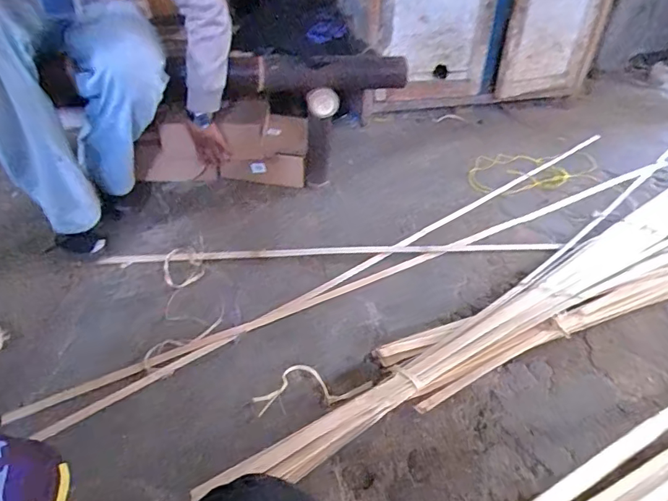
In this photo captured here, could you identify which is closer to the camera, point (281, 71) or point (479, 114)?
point (281, 71)

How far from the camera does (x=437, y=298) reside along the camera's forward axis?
3.339 feet

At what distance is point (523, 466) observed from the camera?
28.58 inches

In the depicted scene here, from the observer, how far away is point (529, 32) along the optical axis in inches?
62.23

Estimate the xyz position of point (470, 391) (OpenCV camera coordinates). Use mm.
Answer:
(249, 257, 827)

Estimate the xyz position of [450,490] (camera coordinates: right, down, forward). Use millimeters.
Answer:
(178, 365, 694)

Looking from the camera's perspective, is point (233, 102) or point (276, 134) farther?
point (276, 134)

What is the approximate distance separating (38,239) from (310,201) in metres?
0.655

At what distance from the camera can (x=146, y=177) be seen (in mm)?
1327

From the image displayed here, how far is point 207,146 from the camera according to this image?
123.1 centimetres

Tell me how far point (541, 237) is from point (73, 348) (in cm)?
110.9

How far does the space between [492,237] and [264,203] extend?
0.624 m

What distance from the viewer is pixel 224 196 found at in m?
1.283

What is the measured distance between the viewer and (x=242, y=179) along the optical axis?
1348 mm

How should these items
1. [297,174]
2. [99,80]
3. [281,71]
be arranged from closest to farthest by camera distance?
[99,80], [281,71], [297,174]

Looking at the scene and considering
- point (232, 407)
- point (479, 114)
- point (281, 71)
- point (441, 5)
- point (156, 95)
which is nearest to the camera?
point (232, 407)

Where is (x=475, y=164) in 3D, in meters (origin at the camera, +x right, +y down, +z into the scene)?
(0.472, -0.286, 1.504)

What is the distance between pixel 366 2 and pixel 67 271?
125.4cm

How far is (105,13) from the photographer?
93.8cm

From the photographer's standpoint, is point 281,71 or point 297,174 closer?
point 281,71

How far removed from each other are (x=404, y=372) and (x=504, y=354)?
0.209m

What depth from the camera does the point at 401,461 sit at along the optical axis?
2.408 feet

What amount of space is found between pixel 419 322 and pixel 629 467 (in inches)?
16.95
